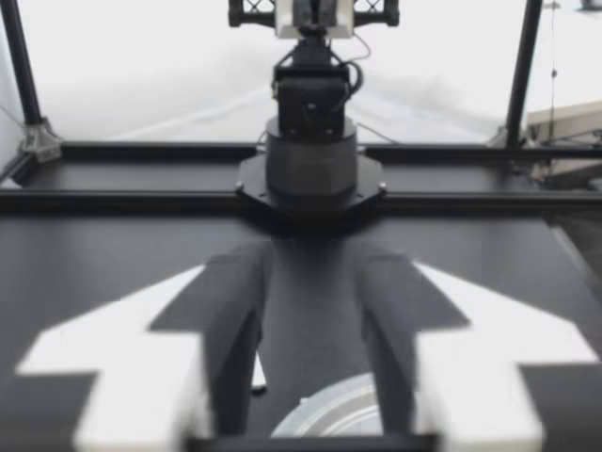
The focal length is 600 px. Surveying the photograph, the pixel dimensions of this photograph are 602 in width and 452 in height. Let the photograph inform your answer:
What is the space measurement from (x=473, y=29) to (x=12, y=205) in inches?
28.72

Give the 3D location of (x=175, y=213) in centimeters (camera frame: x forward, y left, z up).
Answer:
(75.9, 18.2, 1.2)

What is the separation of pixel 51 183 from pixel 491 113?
0.702 metres

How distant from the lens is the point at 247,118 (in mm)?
1020

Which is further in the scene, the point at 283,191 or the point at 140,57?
the point at 140,57

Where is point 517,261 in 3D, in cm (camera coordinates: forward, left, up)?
(67.2, -22.2, -4.3)

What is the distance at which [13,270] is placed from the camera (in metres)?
0.646

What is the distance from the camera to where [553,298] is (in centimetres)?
61.1

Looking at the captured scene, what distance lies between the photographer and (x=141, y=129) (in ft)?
3.341

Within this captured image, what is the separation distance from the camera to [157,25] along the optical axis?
0.949 metres

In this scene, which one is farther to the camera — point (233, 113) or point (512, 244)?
point (233, 113)

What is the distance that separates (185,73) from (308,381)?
0.645 m

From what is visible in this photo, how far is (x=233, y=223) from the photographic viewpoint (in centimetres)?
73.8

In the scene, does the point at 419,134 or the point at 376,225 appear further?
the point at 419,134

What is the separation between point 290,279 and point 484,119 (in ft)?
1.805

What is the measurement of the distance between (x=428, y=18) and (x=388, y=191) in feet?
1.096

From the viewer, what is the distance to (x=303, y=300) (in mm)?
606

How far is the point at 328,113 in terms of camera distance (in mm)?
671

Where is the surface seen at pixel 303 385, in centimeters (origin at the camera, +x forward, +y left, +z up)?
(50.6, 1.4, -13.7)

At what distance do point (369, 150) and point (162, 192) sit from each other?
321mm

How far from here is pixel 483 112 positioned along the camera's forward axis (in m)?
1.019
